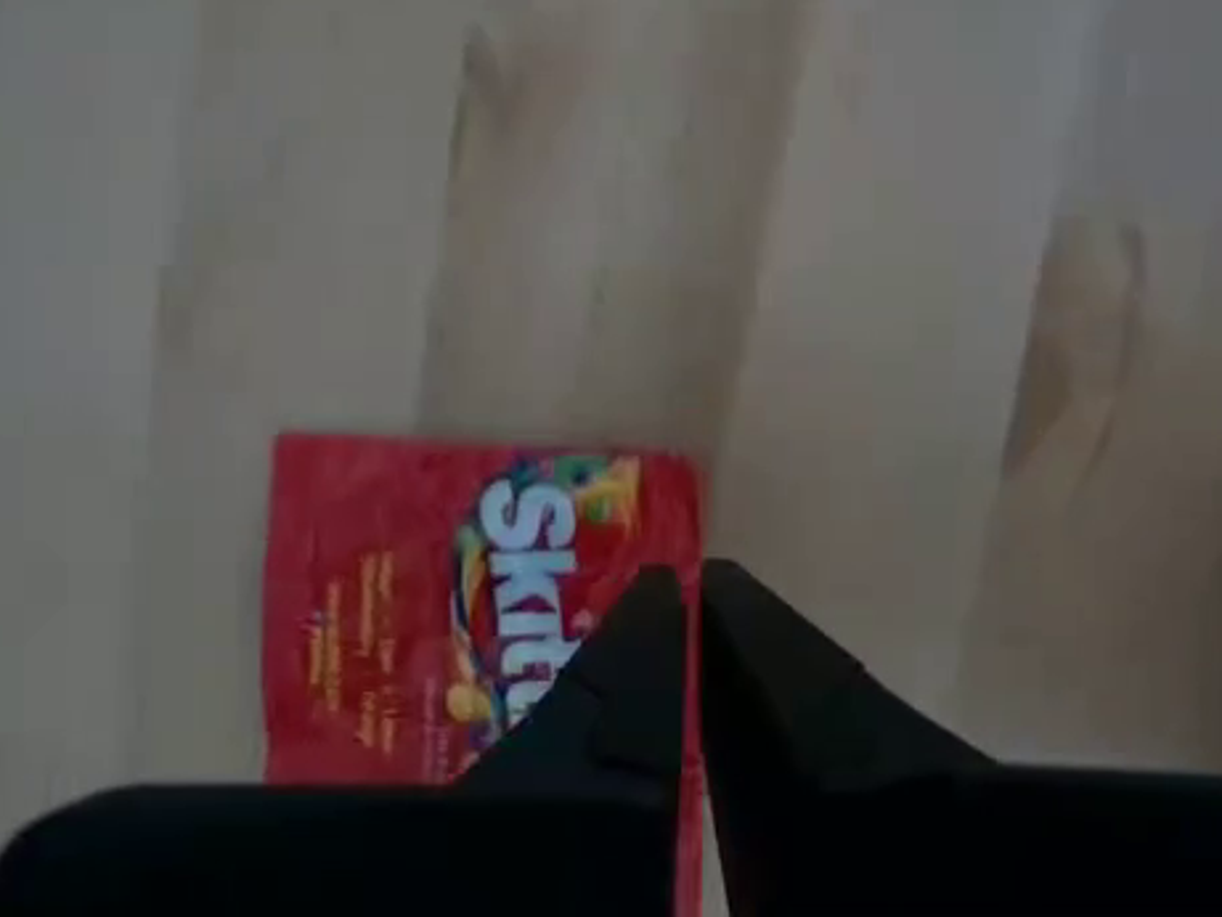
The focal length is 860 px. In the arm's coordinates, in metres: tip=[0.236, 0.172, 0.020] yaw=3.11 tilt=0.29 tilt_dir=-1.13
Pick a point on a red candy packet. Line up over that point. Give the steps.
Red candy packet: at (459, 552)
Where the gripper would land: (675, 553)
Gap right in the image ≈ -0.032 m
Gap up in the image ≈ 0.001 m
Image right, in the arm's axes = (cos(yaw), sin(yaw)) = (cos(3.11), sin(3.11)) = (-1.000, 0.032)
Image up, in the arm's axes = (-sin(yaw), cos(yaw)) = (-0.032, -1.000)
Move = gap right × image right + gap up × image up = -0.032 × (-1.000, 0.032) + 0.001 × (-0.032, -1.000) = (0.032, -0.002) m
Target = tip + move = (0.236, 0.172) + (0.032, -0.002) = (0.268, 0.170) m
Distance to move = √(0.032² + (-0.002)²) = 0.032 m
Lined up before the move (within 0.02 m)? 0.032 ≥ 0.02, so no
